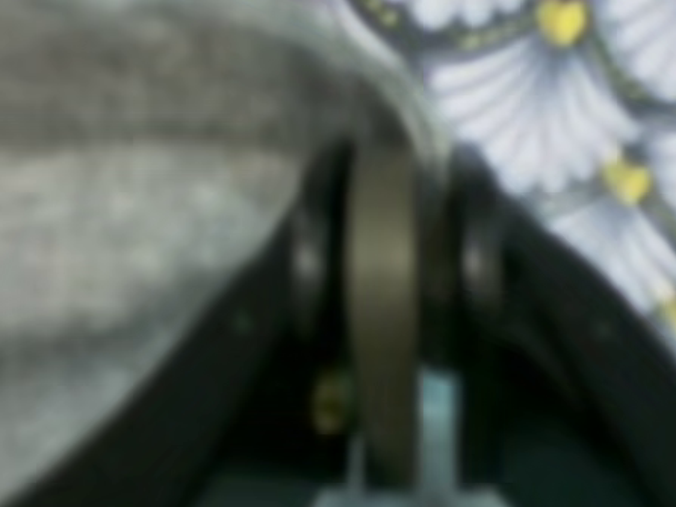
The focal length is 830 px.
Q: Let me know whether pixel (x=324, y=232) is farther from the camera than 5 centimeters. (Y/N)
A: Y.
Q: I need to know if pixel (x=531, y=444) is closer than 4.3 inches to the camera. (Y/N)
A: Y.
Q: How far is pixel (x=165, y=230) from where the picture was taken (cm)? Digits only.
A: 12
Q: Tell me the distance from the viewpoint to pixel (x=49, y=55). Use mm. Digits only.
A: 113
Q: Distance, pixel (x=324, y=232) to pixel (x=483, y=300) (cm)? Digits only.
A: 2
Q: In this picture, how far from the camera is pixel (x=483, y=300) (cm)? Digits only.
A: 9
